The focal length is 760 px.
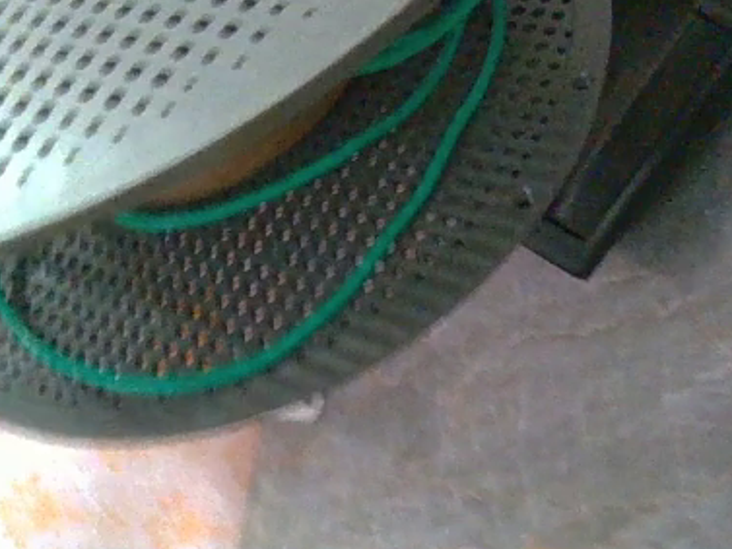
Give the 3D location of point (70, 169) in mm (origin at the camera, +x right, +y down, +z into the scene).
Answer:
(-36, -13, 92)

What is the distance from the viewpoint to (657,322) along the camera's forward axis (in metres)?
0.31

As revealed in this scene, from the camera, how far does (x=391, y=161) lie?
0.16 m

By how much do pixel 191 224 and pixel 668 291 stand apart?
0.720 feet

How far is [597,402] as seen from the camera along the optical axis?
328mm

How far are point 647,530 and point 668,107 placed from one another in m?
0.16

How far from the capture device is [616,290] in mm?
336

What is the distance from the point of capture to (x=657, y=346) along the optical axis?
309 millimetres

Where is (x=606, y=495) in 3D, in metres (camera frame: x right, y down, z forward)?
(0.099, 0.091, 0.310)

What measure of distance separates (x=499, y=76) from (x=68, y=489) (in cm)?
57.5

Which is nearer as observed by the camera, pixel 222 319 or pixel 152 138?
pixel 152 138

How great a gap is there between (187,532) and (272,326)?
572mm

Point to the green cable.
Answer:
(381,239)

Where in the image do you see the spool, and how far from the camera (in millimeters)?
(199, 94), 91 millimeters

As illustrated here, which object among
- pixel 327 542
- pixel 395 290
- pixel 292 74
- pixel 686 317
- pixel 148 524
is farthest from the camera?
pixel 148 524

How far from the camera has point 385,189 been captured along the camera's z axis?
15.5 centimetres

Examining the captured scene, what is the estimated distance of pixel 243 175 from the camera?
0.534 ft

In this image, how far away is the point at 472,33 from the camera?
0.544 feet

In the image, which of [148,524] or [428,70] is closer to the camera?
[428,70]
